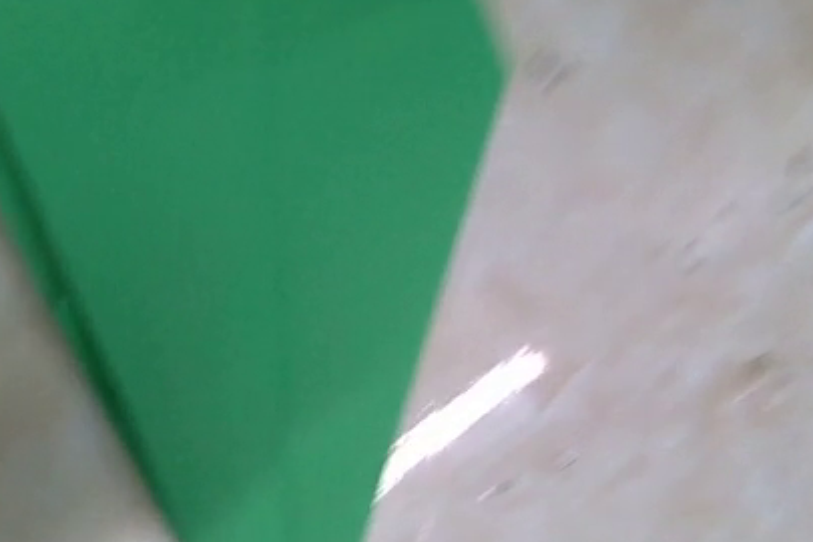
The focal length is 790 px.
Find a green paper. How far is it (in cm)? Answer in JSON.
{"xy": [221, 103], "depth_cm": 13.0}
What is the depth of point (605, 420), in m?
0.176
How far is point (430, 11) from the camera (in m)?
0.147
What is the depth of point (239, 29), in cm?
13.1
